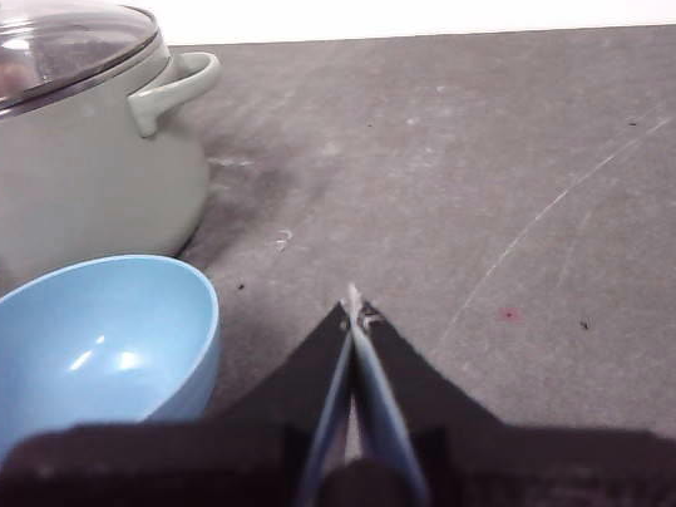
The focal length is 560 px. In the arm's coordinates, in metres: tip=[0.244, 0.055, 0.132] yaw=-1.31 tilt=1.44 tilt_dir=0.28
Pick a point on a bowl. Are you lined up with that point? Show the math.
Bowl: at (83, 350)
Where the gripper would land, going straight down: below the picture
Gap right in the picture ≈ -0.144 m
Gap up in the picture ≈ 0.110 m
Picture right, in the arm's axes = (cos(yaw), sin(yaw)) = (cos(-1.31), sin(-1.31)) = (0.258, -0.966)
Picture up, in the arm's axes = (-sin(yaw), cos(yaw)) = (0.966, 0.258)
Move = gap right × picture right + gap up × picture up = -0.144 × (0.258, -0.966) + 0.110 × (0.966, 0.258) = (0.069, 0.167) m
New position = tip + move = (0.244, 0.055) + (0.069, 0.167) = (0.313, 0.222) m
Length of the move = √(0.069² + 0.167²) = 0.181 m
Lined up (within 0.02 m)? 0.181 ≥ 0.02, so no
